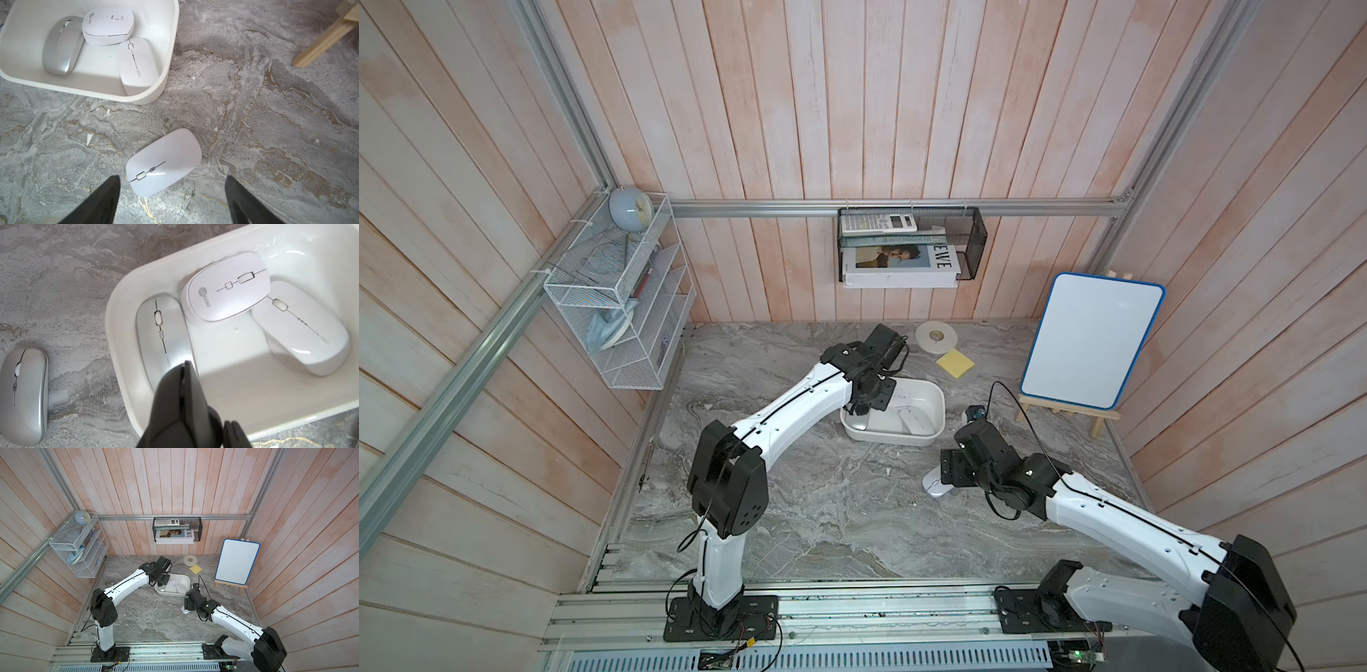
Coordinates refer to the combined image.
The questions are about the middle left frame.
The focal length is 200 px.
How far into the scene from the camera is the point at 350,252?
16.6cm

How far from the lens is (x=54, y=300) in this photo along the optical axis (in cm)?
27.2

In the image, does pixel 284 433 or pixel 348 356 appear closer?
pixel 348 356

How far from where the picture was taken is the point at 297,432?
0.23 meters

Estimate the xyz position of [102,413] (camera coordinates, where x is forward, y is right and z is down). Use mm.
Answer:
(268, -93, 87)

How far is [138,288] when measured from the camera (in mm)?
203

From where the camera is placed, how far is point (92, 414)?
0.885 feet

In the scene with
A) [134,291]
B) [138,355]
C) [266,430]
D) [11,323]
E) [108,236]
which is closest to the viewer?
[266,430]

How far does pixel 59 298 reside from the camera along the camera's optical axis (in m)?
0.27

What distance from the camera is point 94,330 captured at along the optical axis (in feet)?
0.87

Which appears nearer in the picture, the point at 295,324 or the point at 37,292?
the point at 295,324

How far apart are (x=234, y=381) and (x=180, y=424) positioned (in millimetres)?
185

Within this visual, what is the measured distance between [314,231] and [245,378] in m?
0.16

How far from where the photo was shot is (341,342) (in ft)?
0.63

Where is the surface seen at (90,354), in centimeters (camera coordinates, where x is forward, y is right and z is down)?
(26.7, -11.0, 2.1)

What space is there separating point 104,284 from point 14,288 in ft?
0.41

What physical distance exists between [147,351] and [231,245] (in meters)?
0.14
